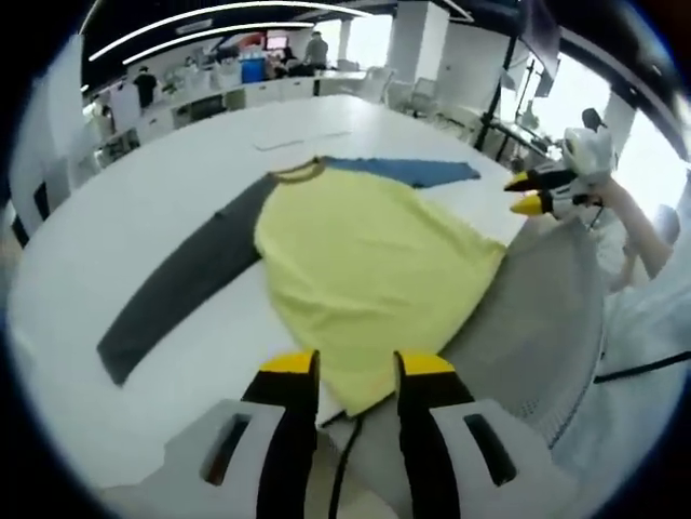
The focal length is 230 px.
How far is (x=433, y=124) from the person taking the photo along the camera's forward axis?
3471 mm

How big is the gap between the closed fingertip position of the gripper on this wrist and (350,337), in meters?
0.12

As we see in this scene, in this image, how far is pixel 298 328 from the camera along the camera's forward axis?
24.1 centimetres

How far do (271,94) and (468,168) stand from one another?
2240 millimetres

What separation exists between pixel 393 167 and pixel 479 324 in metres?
0.41

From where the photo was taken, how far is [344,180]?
453 mm

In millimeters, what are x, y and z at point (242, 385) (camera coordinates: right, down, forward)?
(-117, 137, 188)

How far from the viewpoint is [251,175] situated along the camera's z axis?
44.2 centimetres

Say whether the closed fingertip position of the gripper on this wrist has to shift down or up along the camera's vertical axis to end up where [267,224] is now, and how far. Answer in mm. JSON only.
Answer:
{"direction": "up", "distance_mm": 97}

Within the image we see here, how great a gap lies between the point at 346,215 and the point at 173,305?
303 millimetres

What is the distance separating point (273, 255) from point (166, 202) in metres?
0.33

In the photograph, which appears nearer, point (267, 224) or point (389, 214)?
point (267, 224)

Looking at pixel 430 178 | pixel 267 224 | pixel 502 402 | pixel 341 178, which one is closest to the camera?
pixel 502 402

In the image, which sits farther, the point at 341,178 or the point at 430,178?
the point at 430,178

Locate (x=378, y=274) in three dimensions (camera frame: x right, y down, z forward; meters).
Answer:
(0.031, 0.027, 0.306)

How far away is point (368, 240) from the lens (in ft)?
1.13

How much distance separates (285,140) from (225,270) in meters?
0.47

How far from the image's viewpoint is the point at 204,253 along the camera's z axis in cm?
29.2

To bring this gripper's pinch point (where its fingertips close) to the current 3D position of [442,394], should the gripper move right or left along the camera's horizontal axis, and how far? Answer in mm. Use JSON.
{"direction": "right", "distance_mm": 35}

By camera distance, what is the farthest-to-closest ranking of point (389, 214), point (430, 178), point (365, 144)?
point (365, 144) > point (430, 178) > point (389, 214)

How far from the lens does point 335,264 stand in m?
0.31

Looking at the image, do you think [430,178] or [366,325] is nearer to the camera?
[366,325]

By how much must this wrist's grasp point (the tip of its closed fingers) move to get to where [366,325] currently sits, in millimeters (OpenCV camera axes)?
(16, 32, 129)

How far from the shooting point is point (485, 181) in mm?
565

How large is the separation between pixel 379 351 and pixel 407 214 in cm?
25.3

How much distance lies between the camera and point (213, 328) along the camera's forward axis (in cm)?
22.4

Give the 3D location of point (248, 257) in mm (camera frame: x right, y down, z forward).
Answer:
(-149, 6, 298)
